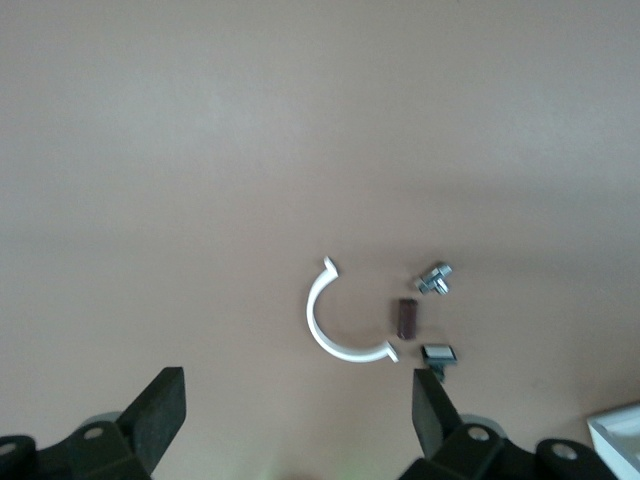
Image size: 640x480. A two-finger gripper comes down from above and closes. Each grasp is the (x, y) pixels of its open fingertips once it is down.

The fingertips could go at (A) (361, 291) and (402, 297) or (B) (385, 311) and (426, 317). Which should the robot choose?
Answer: B

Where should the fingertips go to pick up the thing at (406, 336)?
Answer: [[391, 316], [420, 317]]

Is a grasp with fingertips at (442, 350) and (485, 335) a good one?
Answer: No

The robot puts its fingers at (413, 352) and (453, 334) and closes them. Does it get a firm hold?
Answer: No

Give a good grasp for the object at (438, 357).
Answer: [[417, 361], [458, 344]]

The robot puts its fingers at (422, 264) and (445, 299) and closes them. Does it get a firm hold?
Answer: Yes

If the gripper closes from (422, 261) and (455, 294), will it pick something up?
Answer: Yes

